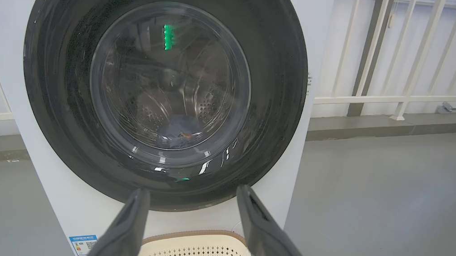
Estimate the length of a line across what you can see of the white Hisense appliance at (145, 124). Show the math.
True size ≈ 55.8 cm
Opposite edges: (17, 124), (308, 124)
Size in pixels = 308 - 17 = 291 px
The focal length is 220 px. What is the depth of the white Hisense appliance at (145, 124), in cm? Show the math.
Distance from the camera = focal length · true size / size in pixels = 220 · 55.8 / 291 = 42.2 cm
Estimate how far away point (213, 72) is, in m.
0.402
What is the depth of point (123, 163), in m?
0.434
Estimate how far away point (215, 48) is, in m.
0.380
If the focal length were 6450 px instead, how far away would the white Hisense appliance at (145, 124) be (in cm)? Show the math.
Distance from the camera = focal length · true size / size in pixels = 6450 · 55.8 / 291 = 1236.8 cm
